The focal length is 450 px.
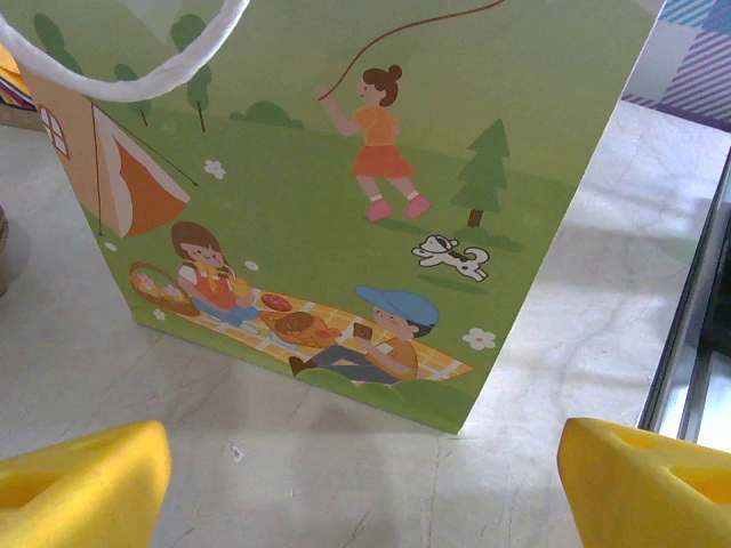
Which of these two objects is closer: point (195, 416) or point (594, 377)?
point (195, 416)

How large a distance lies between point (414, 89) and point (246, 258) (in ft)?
0.352

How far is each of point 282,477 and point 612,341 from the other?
0.729 feet

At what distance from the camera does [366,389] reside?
0.787 feet

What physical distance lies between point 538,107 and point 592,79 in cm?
1.3

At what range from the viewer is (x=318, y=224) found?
0.165 metres

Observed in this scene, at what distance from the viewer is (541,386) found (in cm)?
26.5

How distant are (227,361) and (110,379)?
6.6 centimetres

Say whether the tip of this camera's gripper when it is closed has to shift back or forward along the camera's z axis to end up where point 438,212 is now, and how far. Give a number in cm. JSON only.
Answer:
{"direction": "forward", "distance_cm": 5.2}

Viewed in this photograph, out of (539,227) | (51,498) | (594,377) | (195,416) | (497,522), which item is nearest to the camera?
(51,498)

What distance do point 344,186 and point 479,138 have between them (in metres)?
0.046

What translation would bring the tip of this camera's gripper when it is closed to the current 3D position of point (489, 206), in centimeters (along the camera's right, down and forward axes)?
(3.9, -5.6, 4.3)

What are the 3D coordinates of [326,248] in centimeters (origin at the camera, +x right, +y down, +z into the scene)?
(-1.3, -1.0, 17.3)

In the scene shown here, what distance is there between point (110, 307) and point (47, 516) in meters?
0.259

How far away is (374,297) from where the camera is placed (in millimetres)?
185

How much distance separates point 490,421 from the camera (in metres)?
0.248

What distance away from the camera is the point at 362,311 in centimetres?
19.4

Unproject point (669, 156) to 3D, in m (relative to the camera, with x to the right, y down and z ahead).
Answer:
(0.322, -0.123, 0.460)

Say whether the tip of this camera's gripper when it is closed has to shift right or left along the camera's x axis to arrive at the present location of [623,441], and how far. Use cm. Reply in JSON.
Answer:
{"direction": "right", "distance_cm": 4.5}

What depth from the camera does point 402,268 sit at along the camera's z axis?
0.168m

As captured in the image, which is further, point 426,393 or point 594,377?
point 594,377

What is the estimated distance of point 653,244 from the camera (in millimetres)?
361

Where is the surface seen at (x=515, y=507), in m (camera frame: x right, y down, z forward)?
(0.077, 0.113, 0.217)

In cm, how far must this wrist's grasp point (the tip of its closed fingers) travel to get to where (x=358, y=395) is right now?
15.7

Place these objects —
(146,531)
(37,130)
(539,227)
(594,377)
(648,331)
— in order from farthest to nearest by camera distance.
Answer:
(37,130)
(648,331)
(594,377)
(539,227)
(146,531)

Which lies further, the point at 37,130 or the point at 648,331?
the point at 37,130

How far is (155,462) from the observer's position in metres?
0.088
